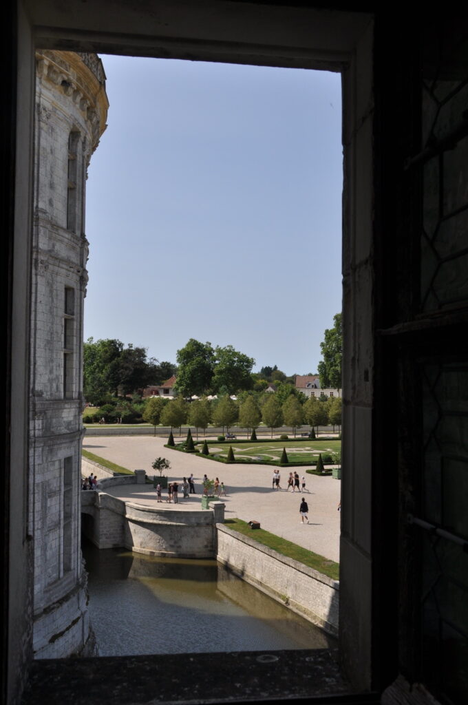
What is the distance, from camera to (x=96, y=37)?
259 cm

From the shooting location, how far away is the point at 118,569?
2256 cm

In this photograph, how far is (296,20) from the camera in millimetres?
2463

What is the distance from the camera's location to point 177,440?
49562 millimetres

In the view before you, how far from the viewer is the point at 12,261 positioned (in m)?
2.16

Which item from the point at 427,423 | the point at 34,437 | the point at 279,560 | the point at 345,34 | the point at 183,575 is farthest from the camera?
the point at 183,575

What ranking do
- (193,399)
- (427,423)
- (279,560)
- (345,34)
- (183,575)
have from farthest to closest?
(193,399) → (183,575) → (279,560) → (345,34) → (427,423)

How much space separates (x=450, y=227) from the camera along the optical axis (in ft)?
6.63

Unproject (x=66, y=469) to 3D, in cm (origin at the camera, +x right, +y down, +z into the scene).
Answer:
(-374, 262, 1352)

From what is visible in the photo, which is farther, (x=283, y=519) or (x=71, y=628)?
(x=283, y=519)

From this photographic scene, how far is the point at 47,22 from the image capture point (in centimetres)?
253

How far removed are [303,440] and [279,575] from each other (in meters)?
32.3

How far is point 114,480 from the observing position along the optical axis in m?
29.5

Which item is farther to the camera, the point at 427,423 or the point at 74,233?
the point at 74,233

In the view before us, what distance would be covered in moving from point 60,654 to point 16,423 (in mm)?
11820

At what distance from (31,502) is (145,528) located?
1298 cm

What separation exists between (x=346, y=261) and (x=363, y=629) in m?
1.55

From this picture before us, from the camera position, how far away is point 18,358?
2377 mm

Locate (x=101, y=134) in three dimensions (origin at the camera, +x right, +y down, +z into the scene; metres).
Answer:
(-3.53, -5.81, 16.14)

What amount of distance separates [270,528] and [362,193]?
2071 centimetres

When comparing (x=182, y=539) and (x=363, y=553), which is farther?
(x=182, y=539)

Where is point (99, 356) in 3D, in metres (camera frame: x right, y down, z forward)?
(-15.69, 0.44, 70.56)

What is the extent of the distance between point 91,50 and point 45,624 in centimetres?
1170
